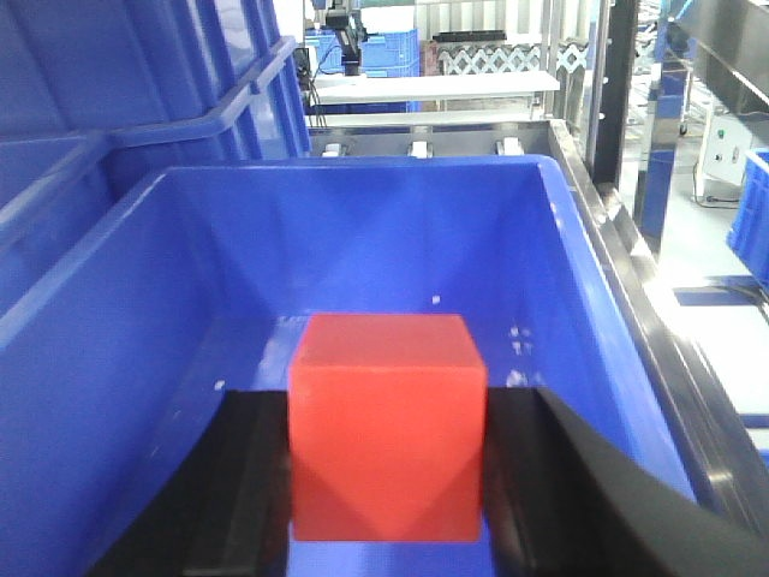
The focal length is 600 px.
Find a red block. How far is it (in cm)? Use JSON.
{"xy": [387, 408], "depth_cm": 10.5}
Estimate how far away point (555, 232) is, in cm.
42.6
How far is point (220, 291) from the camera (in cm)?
61.1
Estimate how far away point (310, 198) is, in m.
0.550
